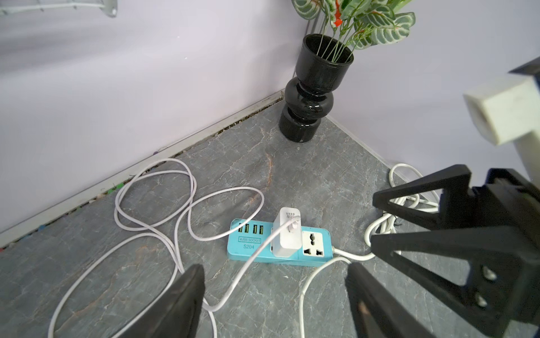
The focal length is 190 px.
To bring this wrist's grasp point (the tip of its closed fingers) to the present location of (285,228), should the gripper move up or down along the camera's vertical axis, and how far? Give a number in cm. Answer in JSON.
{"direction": "down", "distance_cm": 2.4}

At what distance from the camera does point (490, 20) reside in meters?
0.310

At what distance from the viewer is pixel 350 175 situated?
0.425 meters

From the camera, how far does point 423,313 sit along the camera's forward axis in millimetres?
300

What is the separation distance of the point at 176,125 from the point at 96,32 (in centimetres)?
17.1

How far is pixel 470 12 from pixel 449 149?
238 mm

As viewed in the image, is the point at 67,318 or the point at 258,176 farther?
the point at 258,176

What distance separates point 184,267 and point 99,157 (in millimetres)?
209

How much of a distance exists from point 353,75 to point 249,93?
265 millimetres

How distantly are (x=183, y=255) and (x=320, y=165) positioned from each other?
12.04 inches

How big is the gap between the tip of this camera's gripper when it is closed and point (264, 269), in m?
0.217

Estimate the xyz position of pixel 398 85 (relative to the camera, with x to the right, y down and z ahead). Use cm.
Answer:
(28.7, -17.1, 42.6)

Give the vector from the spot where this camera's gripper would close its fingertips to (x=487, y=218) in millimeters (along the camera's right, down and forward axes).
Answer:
(139, -19, 26)

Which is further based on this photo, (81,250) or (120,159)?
(120,159)

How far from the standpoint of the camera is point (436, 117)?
407 mm

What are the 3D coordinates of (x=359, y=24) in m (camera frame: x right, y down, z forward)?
(0.150, -0.227, 0.322)

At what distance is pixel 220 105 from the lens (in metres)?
0.427

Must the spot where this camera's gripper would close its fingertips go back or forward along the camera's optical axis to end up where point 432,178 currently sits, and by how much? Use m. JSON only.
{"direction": "forward", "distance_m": 0.063}

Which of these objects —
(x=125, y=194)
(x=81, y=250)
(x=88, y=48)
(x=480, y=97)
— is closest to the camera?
(x=480, y=97)

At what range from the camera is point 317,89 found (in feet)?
1.121

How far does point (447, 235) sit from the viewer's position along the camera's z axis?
0.101 metres

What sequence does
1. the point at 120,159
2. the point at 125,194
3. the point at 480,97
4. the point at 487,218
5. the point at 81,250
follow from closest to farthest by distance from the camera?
the point at 480,97 < the point at 487,218 < the point at 81,250 < the point at 125,194 < the point at 120,159

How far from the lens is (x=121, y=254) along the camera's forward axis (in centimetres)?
26.1

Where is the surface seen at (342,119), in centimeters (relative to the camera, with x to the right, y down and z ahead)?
(20.2, -12.7, 54.2)

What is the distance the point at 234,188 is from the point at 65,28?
0.890 ft

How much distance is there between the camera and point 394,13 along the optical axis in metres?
0.300

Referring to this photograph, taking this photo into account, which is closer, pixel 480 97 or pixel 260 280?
pixel 480 97
